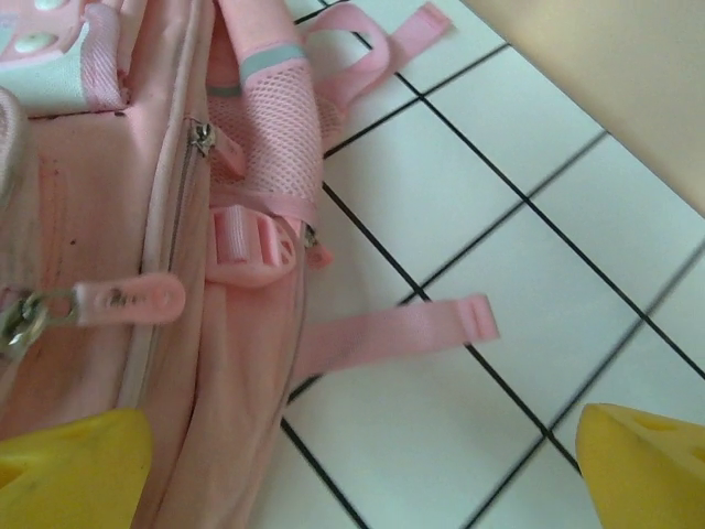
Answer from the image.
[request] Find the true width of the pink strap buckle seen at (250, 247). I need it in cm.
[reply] Probably around 3.5cm.
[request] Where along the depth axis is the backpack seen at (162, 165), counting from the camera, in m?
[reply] 0.149m.
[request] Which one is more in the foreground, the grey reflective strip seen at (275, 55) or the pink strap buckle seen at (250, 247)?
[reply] The pink strap buckle is in front.
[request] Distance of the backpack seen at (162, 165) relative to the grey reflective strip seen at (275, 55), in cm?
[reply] Close to 10.0cm.
